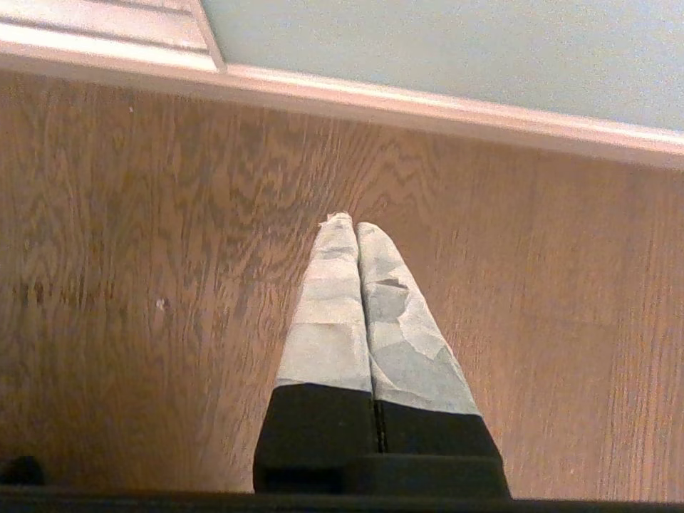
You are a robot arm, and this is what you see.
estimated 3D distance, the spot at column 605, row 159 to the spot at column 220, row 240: 52 centimeters
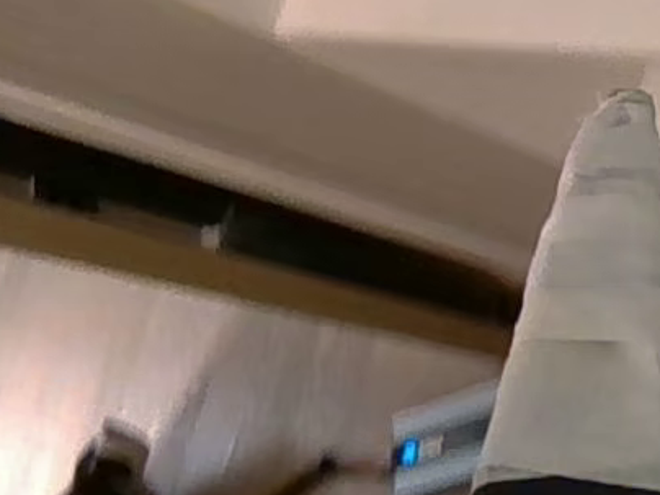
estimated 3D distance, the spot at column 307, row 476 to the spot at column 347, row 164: 72 centimeters
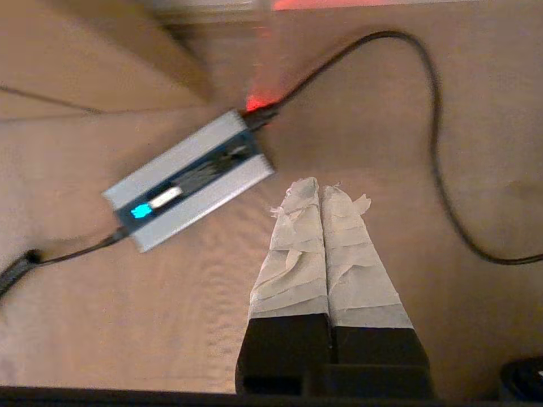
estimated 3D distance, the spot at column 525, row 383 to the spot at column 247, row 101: 55 centimeters
